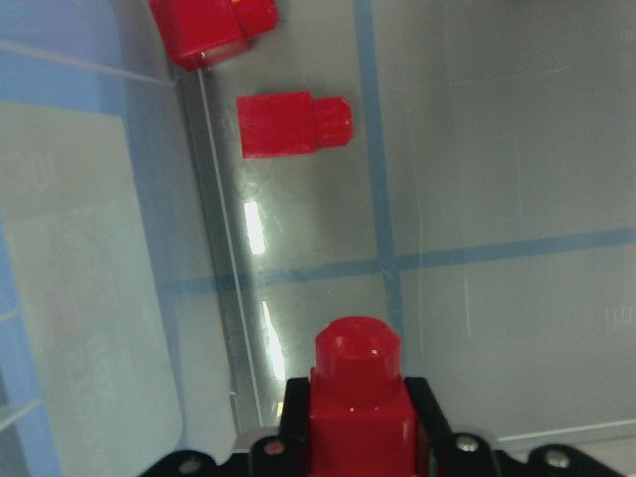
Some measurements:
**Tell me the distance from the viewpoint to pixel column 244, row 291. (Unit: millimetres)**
280 millimetres

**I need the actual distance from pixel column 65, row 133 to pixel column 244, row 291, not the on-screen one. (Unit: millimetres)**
145 millimetres

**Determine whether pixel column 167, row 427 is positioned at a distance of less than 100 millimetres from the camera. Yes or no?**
no

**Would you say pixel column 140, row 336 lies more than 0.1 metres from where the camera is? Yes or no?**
yes

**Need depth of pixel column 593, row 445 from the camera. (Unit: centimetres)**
29.9 centimetres

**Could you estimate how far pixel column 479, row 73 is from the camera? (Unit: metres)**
0.258 metres

